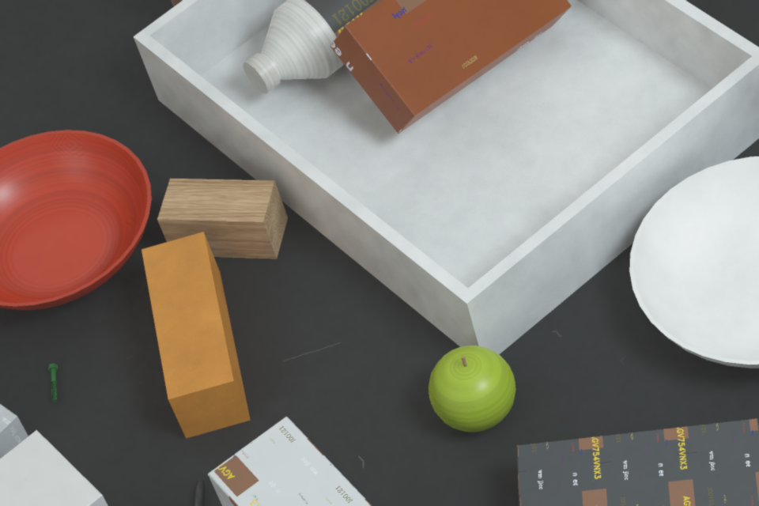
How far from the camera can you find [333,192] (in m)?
1.76

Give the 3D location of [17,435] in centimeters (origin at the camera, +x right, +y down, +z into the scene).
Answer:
(-26.1, 13.2, 174.2)

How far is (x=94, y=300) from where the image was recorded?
1.84m

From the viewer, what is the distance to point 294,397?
174.2cm

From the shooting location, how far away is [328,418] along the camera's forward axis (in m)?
1.72

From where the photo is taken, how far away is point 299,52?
188.5 centimetres

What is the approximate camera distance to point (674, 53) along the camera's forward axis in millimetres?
1853

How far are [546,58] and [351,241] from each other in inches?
9.32

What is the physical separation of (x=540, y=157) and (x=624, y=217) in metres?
0.12

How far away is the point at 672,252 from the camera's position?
1.74 meters

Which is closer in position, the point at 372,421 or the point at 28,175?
the point at 372,421

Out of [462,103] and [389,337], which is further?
[462,103]

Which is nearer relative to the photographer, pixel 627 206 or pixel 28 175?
pixel 627 206

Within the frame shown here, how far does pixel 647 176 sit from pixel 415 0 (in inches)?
9.40

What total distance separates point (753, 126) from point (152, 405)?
1.609 feet

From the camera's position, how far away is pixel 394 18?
182.7cm

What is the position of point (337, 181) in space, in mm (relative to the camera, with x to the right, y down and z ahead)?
(-33, -55, 1859)
